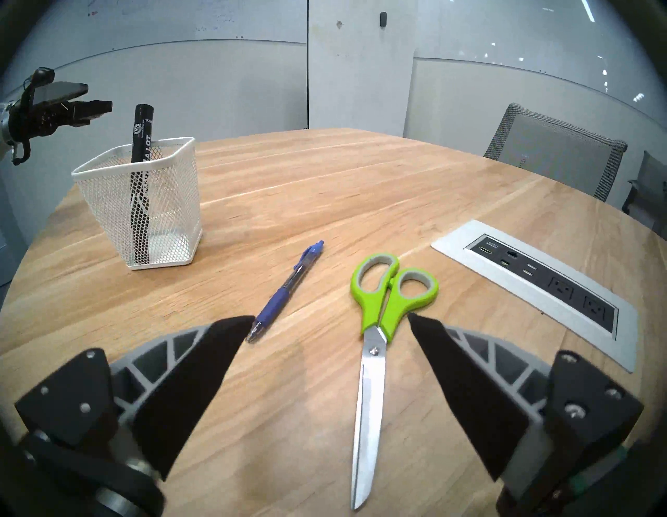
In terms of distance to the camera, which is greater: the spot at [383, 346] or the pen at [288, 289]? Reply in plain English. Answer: The pen at [288, 289] sits farther back.
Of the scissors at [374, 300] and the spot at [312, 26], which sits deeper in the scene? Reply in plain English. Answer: The spot at [312, 26].
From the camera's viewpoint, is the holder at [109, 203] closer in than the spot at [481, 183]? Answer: Yes
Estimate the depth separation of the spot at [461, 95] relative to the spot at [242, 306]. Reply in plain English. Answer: Depth difference is 1945 millimeters.
